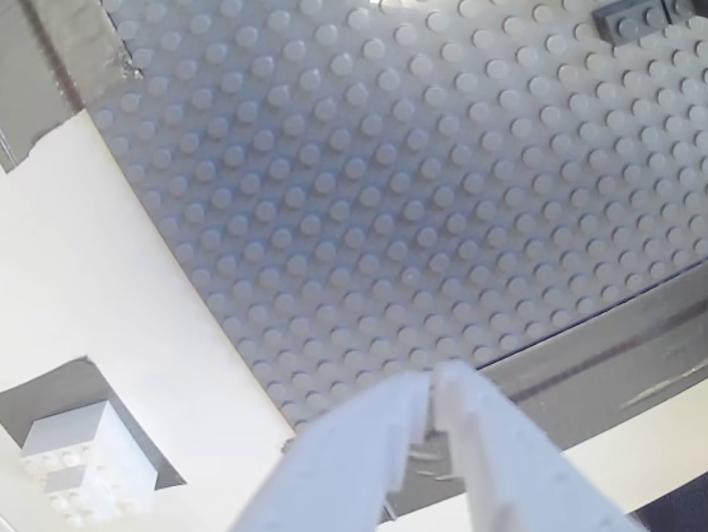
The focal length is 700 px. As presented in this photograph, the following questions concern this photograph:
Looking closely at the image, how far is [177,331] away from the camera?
18.4 cm

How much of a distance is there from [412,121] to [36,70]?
3.71 inches

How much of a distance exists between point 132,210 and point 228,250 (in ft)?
0.09

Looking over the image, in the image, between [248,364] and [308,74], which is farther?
[248,364]

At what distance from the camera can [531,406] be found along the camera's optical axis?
20.2cm

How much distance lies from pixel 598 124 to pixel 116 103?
11.8 cm

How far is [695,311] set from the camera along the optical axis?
19.0 cm

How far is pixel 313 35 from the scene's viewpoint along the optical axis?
148mm

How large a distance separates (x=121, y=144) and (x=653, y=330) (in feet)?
0.52

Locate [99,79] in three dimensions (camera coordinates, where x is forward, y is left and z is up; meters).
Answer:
(0.149, 0.060, 0.043)

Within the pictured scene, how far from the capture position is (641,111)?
160mm

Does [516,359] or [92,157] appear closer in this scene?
[92,157]

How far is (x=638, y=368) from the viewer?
0.20 metres

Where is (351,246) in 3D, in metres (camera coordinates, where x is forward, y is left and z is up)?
(0.172, 0.001, 0.005)

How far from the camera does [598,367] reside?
19.7 cm

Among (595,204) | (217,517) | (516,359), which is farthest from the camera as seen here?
(217,517)

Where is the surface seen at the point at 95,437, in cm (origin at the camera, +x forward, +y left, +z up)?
(18.1, 7.4, -4.9)

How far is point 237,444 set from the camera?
0.20 meters

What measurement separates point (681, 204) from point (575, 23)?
0.06 meters

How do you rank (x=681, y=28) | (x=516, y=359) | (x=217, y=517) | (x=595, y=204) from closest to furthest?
(x=681, y=28)
(x=595, y=204)
(x=516, y=359)
(x=217, y=517)

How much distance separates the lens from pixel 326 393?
0.20m

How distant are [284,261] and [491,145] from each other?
2.30 inches
